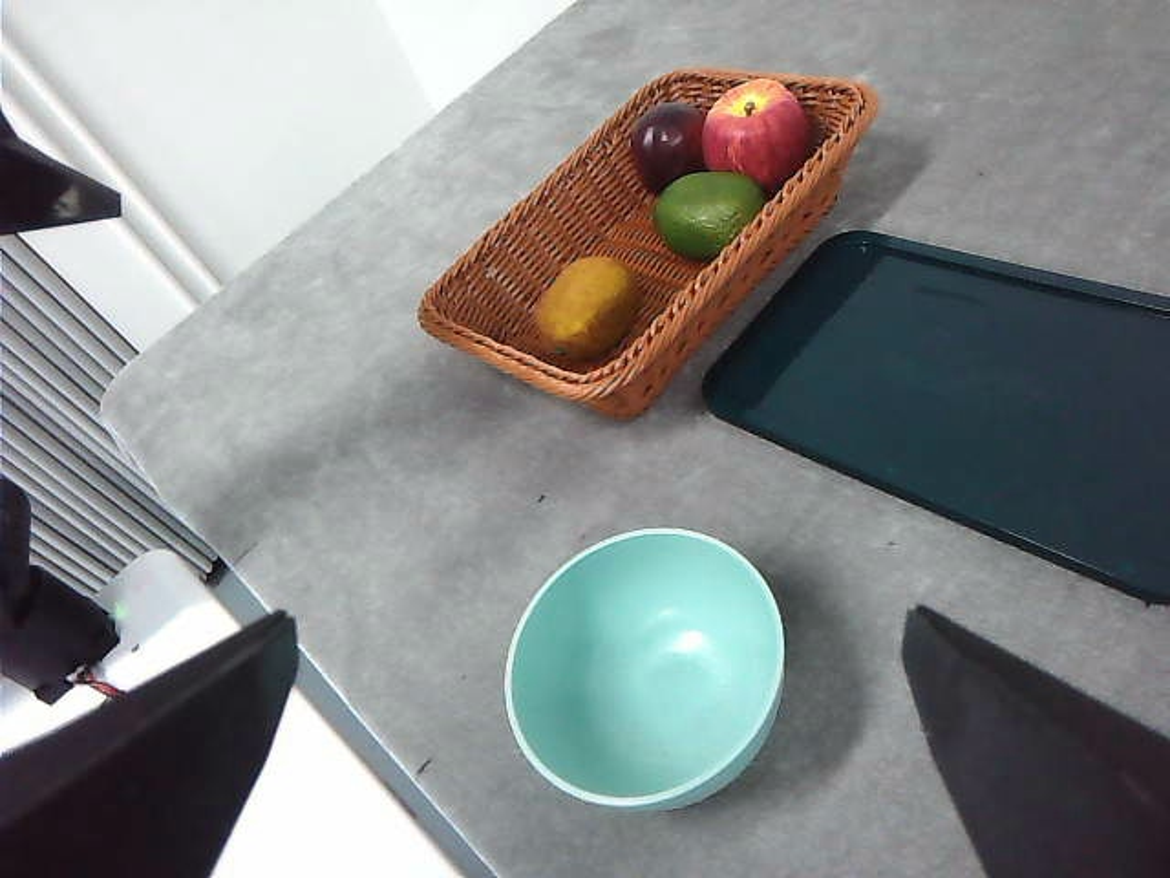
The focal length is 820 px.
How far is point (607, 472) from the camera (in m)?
0.480
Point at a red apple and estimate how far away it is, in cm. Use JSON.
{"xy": [757, 130], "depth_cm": 51.8}
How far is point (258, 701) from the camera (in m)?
0.110
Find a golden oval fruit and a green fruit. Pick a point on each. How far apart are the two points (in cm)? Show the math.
Golden oval fruit: pixel (585, 308), depth ≈ 50.4 cm
Green fruit: pixel (708, 213), depth ≈ 51.2 cm
Gap across the image ≈ 9.7 cm
Depth gap = 51.2 − 50.4 = 0.8 cm
Distance = √(gap across the image² + depth gap²) = √(9.7² + 0.8²) = 9.7 cm
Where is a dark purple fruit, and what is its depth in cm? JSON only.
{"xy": [666, 143], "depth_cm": 55.7}
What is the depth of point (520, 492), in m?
0.495
